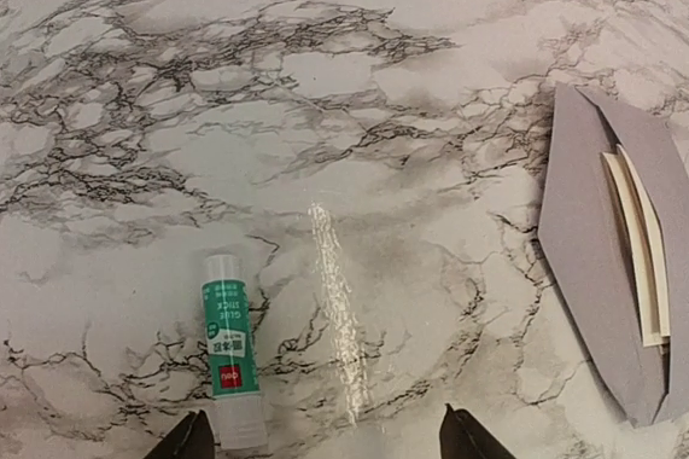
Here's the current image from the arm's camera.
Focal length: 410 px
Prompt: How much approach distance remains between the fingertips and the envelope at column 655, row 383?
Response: It's 4.8 centimetres.

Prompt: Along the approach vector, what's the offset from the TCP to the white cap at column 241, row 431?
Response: The white cap at column 241, row 431: 4.1 centimetres.

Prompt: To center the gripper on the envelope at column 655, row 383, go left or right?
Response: Right, as far as I can tell.

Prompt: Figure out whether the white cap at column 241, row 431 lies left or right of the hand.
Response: The white cap at column 241, row 431? left.

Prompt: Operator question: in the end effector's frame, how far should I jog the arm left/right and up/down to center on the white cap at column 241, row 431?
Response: The gripper should go 3.5 centimetres to the left and 5.6 centimetres down.

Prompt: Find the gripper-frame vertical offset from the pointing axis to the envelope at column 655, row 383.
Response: In gripper coordinates, the vertical correction needed to align with the envelope at column 655, row 383 is 6.0 centimetres down.

